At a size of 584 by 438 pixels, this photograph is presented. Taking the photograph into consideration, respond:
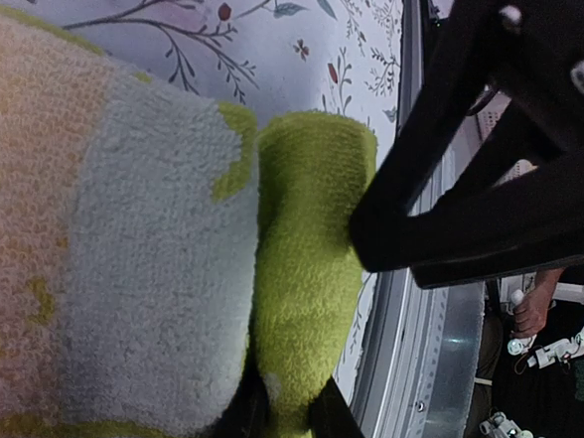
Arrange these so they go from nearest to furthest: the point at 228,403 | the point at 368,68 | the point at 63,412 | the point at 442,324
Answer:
the point at 63,412 < the point at 228,403 < the point at 368,68 < the point at 442,324

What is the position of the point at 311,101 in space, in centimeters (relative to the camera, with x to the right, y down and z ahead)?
(0.8, -5.0, 13.9)

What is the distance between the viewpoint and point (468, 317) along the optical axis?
0.44 m

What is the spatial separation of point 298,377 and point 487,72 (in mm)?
83

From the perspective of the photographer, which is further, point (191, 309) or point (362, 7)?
point (362, 7)

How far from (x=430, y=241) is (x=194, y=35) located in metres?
0.09

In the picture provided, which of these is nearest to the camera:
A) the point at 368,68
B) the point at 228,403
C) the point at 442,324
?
the point at 228,403

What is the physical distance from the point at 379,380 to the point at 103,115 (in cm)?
20.8

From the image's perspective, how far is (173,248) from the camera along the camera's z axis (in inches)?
2.47

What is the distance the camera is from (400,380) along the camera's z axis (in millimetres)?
211

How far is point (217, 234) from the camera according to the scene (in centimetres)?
6.7

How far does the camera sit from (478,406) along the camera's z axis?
0.71 metres

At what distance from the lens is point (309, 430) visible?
63 mm

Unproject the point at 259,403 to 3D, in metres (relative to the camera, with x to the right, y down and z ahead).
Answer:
(-0.008, 0.044, 0.073)

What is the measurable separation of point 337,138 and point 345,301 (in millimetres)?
42

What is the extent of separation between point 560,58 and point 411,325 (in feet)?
0.71

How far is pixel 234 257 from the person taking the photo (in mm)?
69

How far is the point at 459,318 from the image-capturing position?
377mm

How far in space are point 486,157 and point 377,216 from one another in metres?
0.06

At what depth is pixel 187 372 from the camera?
2.52 inches

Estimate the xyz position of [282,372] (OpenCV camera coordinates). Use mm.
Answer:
(-2, 37, 77)

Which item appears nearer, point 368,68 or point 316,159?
point 316,159
